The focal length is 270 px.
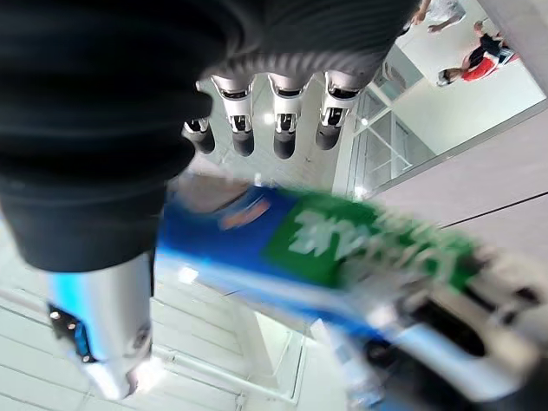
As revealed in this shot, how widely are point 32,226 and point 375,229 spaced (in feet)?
0.412

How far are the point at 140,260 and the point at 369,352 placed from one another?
122mm

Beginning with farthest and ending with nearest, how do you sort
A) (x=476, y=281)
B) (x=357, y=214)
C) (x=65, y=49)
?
(x=357, y=214)
(x=476, y=281)
(x=65, y=49)

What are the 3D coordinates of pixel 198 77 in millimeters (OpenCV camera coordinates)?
(-18, -30, 66)

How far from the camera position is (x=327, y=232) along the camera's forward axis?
0.133 metres

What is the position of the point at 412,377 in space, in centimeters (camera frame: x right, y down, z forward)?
(6.1, 7.6, 12.1)

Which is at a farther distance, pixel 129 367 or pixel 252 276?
pixel 252 276

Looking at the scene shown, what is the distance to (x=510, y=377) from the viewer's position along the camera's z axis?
0.089 m

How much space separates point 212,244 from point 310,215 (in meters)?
0.052

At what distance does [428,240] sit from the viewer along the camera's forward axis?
128mm

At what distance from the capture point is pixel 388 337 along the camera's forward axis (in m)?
0.116

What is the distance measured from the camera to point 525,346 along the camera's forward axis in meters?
0.092

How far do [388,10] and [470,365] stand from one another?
0.111m

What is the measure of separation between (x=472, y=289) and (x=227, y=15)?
123mm

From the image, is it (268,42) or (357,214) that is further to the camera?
(357,214)

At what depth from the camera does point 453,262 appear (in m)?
0.119

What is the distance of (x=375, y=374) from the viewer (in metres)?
0.135

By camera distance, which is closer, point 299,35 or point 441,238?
point 299,35

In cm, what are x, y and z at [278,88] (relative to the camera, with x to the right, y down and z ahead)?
(0.3, -6.4, 15.4)

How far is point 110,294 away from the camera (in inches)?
2.48

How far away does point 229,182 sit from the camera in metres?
0.159

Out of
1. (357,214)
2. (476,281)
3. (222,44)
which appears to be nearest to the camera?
(222,44)

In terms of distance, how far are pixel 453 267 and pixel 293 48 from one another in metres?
0.106
